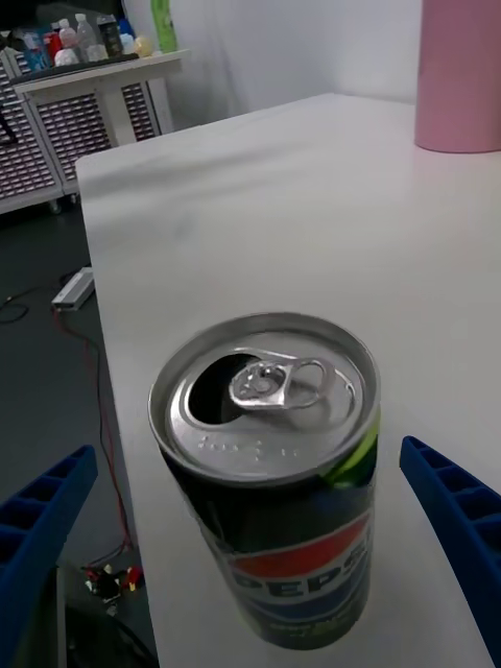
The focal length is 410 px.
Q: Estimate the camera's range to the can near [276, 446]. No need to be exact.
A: 8 centimetres
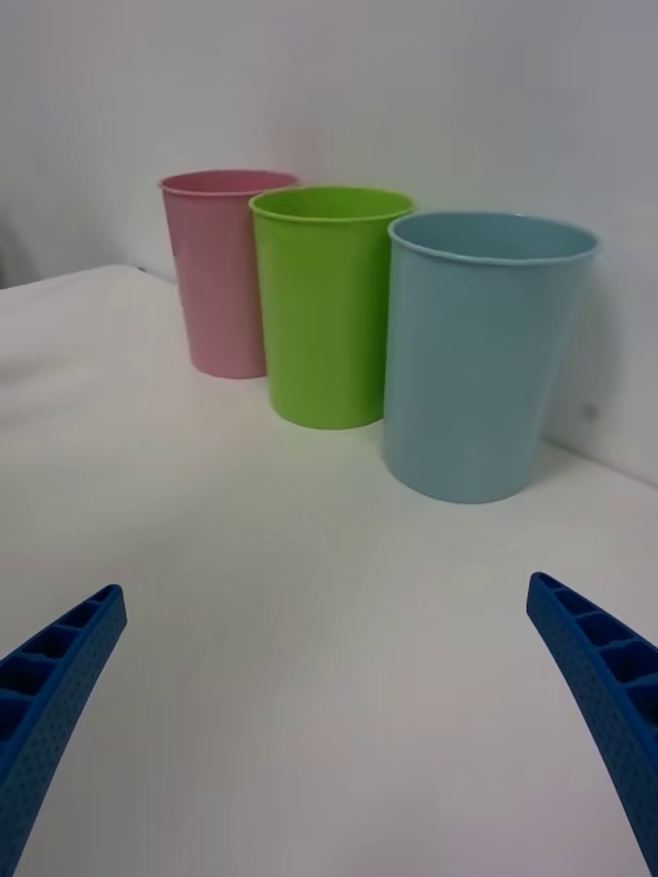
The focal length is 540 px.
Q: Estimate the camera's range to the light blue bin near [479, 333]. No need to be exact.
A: 40 centimetres
